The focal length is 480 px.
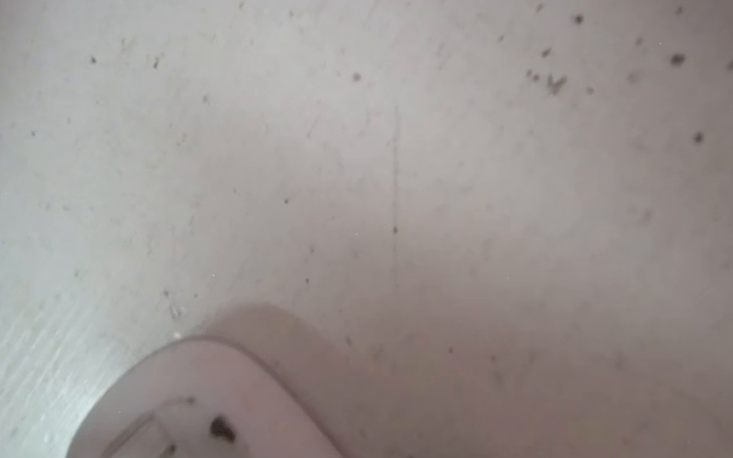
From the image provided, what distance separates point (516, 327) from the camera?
10.9cm

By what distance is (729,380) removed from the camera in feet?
0.350

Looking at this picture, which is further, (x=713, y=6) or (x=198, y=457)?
(x=713, y=6)

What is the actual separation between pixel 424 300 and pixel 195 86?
72mm

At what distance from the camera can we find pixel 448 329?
11.0cm

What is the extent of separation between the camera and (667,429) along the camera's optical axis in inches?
4.20

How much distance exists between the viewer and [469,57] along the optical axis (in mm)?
112

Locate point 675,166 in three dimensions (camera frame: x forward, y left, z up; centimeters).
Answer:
(10.9, -5.7, 1.1)

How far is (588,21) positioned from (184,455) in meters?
0.115

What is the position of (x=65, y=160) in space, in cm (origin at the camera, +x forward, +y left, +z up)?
(11.6, 8.1, 1.7)

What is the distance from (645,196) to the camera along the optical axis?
0.357 ft

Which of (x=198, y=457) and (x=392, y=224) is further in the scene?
(x=392, y=224)

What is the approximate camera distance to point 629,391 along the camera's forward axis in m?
0.107

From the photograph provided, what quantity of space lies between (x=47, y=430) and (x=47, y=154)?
6.9 cm

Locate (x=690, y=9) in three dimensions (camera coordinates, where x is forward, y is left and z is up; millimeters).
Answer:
(111, -60, 40)

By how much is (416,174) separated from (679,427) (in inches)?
2.59

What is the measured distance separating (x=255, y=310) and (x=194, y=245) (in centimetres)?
2.1

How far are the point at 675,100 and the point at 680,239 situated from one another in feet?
0.083

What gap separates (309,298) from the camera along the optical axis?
0.364 feet

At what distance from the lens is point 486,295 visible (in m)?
0.109
